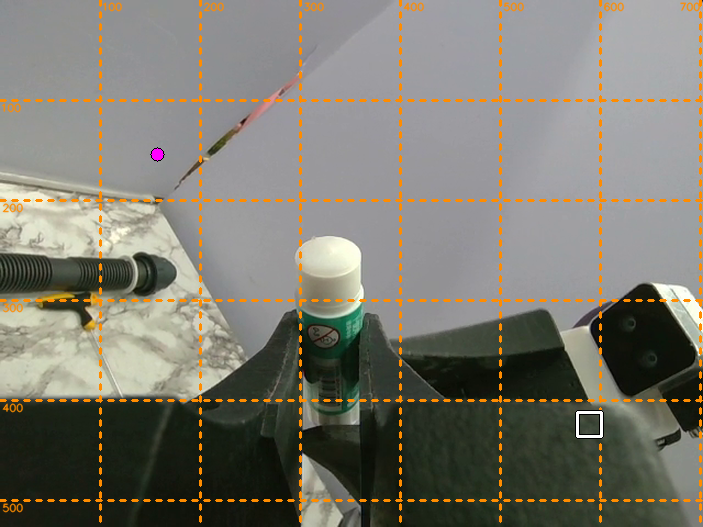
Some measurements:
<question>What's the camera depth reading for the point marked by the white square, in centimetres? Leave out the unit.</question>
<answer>3.3</answer>
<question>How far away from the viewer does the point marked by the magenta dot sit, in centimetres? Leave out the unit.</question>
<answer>79.6</answer>
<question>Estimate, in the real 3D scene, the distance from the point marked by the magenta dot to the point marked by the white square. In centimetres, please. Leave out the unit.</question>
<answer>88.4</answer>
